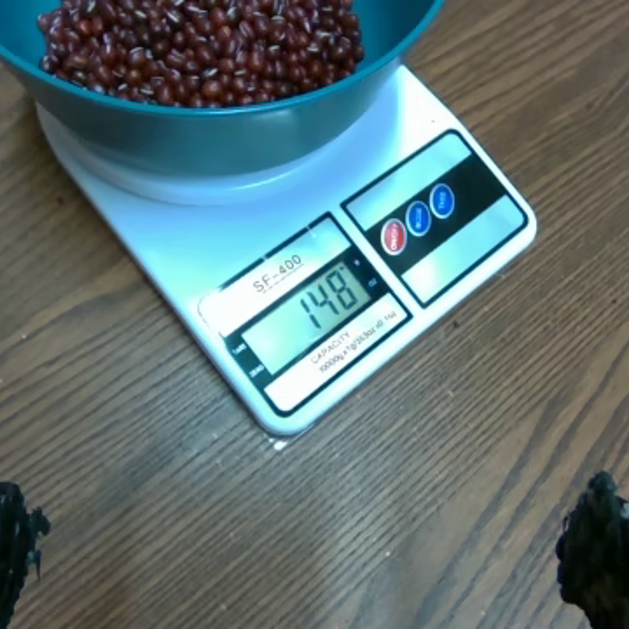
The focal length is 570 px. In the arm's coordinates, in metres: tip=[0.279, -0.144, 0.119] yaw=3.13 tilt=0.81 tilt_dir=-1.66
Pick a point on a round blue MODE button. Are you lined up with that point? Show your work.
Round blue MODE button: pixel (441, 193)
Spot straight below the gripper: (279, 519)
Gap right in the image ~ 0.066 m
Gap up in the image ~ 0.134 m
Image right, in the arm's axes = (cos(yaw), sin(yaw)) = (cos(3.13), sin(3.13)) = (-1.000, 0.012)
Image up, in the arm's axes = (-sin(yaw), cos(yaw)) = (-0.012, -1.000)
Move = gap right * image right + gap up * image up = 0.066 * (-1.000, 0.012) + 0.134 * (-0.012, -1.000) = (-0.068, -0.133) m
Goal = tip + move = (0.279, -0.144) + (-0.068, -0.133) = (0.211, -0.277) m
Length of the move = sqrt((-0.068)**2 + (-0.133)**2) = 0.149 m
Lined up (within 0.02 m)? 0.149 >= 0.02, so no
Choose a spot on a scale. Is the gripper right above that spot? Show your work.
Scale: pixel (310, 259)
Spot straight below the gripper: (279, 519)
Gap right in the image ~ 0.010 m
Gap up in the image ~ 0.099 m
Image right, in the arm's axes = (cos(yaw), sin(yaw)) = (cos(3.13), sin(3.13)) = (-1.000, 0.012)
Image up, in the arm's axes = (-sin(yaw), cos(yaw)) = (-0.012, -1.000)
Move = gap right * image right + gap up * image up = 0.010 * (-1.000, 0.012) + 0.099 * (-0.012, -1.000) = (-0.011, -0.099) m
Goal = tip + move = (0.279, -0.144) + (-0.011, -0.099) = (0.268, -0.243) m
Length of the move = sqrt((-0.011)**2 + (-0.099)**2) = 0.100 m
Lined up (within 0.02 m)? 0.100 >= 0.02, so no
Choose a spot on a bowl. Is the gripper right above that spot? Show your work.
Bowl: pixel (186, 142)
Spot straight below the gripper: (279, 519)
Gap right in the image ~ -0.033 m
Gap up in the image ~ 0.106 m
Image right, in the arm's axes = (cos(yaw), sin(yaw)) = (cos(3.13), sin(3.13)) = (-1.000, 0.012)
Image up, in the arm's axes = (-sin(yaw), cos(yaw)) = (-0.012, -1.000)
Move = gap right * image right + gap up * image up = -0.033 * (-1.000, 0.012) + 0.106 * (-0.012, -1.000) = (0.032, -0.106) m
Goal = tip + move = (0.279, -0.144) + (0.032, -0.106) = (0.311, -0.250) m
Length of the move = sqrt(0.032**2 + (-0.106)**2) = 0.111 m
Lined up (within 0.02 m)? 0.111 >= 0.02, so no
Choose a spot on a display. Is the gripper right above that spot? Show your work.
Display: pixel (325, 303)
Spot straight below the gripper: (279, 519)
Gap right in the image ~ 0.016 m
Gap up in the image ~ 0.081 m
Image right, in the arm's axes = (cos(yaw), sin(yaw)) = (cos(3.13), sin(3.13)) = (-1.000, 0.012)
Image up, in the arm's axes = (-sin(yaw), cos(yaw)) = (-0.012, -1.000)
Move = gap right * image right + gap up * image up = 0.016 * (-1.000, 0.012) + 0.081 * (-0.012, -1.000) = (-0.017, -0.081) m
Goal = tip + move = (0.279, -0.144) + (-0.017, -0.081) = (0.262, -0.225) m
Length of the move = sqrt((-0.017)**2 + (-0.081)**2) = 0.083 m
Lined up (within 0.02 m)? 0.083 >= 0.02, so no
